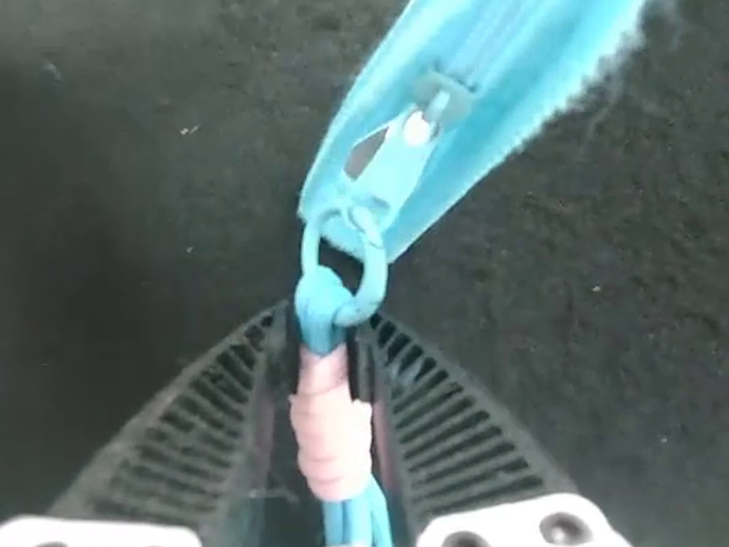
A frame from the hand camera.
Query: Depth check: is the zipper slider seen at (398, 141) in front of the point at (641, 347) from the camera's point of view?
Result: Yes.
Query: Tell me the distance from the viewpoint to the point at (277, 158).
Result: 169 millimeters.
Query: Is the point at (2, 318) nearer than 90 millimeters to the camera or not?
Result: No.
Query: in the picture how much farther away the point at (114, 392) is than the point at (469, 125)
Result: 22 millimeters.
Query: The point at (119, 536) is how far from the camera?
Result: 77 millimeters.
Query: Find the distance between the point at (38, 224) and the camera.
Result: 152 millimeters.
